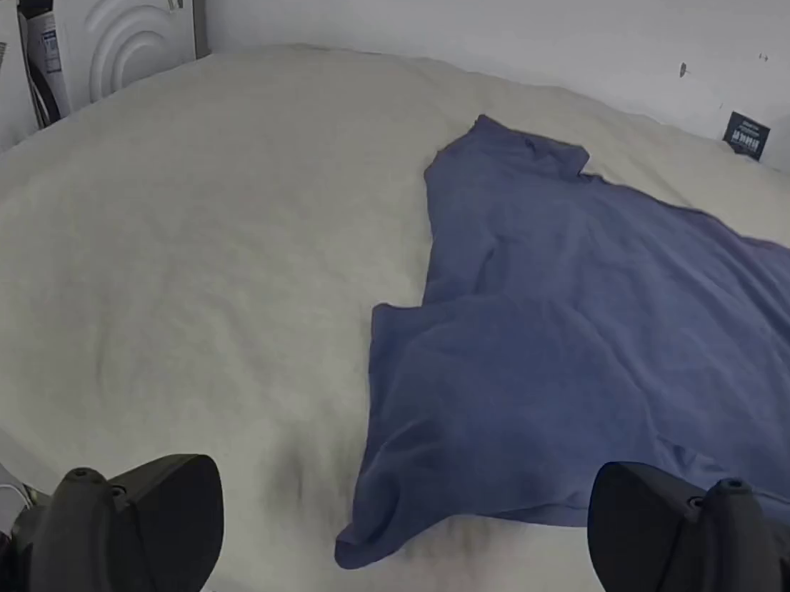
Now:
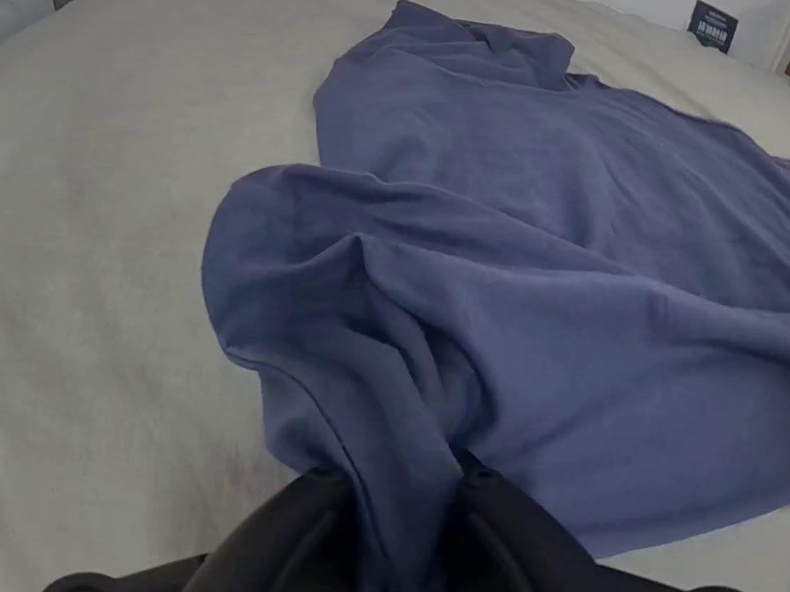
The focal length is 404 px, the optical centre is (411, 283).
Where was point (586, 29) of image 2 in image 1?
[614, 139]
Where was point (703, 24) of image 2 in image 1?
[738, 133]
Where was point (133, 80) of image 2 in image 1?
[306, 137]
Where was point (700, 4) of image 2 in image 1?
[735, 115]
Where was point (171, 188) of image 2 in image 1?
[347, 202]
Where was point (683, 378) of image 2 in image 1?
[600, 321]
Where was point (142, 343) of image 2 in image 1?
[337, 261]
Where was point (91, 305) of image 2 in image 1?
[306, 243]
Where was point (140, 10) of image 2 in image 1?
[289, 81]
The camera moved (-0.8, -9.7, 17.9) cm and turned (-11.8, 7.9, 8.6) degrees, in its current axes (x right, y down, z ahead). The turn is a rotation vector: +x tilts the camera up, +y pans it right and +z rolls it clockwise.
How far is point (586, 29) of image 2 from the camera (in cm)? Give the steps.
Same point in image 1: (614, 139)
Lens distortion: too large to triangulate
Depth by eye ≈ 48.7 cm
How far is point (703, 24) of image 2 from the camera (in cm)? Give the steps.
Same point in image 1: (738, 133)
Lens distortion: too large to triangulate
Depth by eye ≈ 81.2 cm
